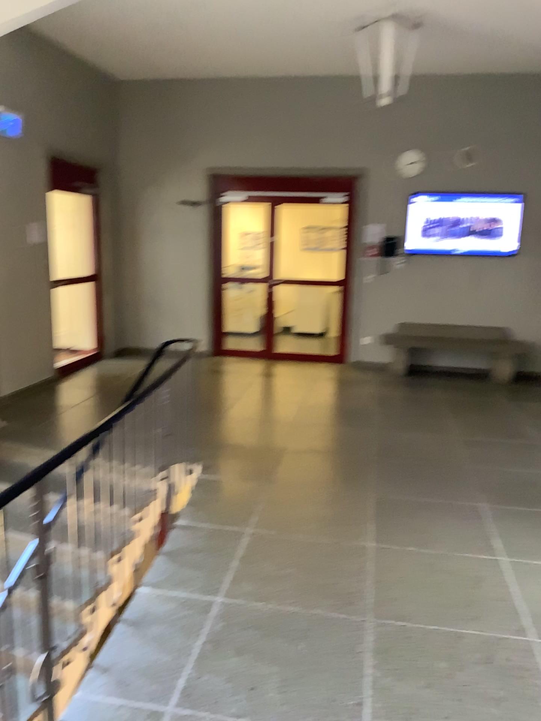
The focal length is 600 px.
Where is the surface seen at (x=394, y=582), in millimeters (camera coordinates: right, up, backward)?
(598, -1103, -2871)

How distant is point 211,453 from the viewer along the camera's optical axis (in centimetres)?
448

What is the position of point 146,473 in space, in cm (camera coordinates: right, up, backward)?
(-89, -87, -433)

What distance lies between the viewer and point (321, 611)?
2643mm

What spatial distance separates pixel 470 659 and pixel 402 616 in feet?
1.08

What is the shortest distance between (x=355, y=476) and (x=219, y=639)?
1894mm

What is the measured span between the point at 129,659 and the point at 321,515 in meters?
1.51

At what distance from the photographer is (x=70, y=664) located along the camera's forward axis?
2020 mm

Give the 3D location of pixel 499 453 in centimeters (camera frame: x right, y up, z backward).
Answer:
(176, -77, -459)

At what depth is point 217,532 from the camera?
3314 mm

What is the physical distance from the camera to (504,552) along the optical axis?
125 inches

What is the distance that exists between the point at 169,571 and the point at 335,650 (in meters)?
0.91

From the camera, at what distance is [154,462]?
444cm

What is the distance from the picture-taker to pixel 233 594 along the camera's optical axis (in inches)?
108

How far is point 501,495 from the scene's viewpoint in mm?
3857

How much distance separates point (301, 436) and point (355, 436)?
442mm

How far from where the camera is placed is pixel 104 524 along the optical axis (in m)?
3.97
